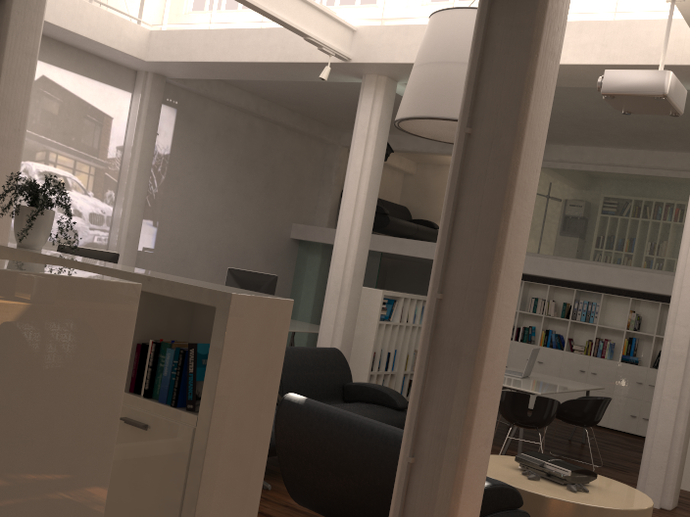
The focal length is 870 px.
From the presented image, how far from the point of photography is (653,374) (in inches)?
634

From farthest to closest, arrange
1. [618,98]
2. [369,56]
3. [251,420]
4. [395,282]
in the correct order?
[395,282] > [369,56] > [618,98] > [251,420]

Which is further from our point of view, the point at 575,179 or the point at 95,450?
the point at 575,179

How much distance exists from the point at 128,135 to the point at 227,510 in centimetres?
1188

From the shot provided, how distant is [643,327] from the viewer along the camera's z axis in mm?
16623

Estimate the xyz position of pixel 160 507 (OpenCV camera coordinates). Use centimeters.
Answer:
(-94, 128, 436)

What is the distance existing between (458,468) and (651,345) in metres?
12.7

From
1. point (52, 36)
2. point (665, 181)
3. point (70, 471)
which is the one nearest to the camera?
point (70, 471)

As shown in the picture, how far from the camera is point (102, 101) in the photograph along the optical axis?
1487 centimetres

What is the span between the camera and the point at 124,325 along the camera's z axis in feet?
12.1

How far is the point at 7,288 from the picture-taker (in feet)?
10.3

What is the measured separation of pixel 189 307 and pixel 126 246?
10.8m

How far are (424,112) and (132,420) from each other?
474cm

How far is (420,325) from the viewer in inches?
578

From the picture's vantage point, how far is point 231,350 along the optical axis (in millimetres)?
4326

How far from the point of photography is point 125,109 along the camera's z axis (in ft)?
50.4

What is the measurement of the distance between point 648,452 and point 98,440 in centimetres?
832

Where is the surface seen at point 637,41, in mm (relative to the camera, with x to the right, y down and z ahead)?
(3321, -2468, 10217)

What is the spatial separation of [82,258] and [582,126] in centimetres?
1224

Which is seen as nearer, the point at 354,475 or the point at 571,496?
the point at 354,475

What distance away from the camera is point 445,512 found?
4845 mm

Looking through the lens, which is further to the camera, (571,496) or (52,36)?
(52,36)

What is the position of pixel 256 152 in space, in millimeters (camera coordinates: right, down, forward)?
(-1907, -2278, 18624)
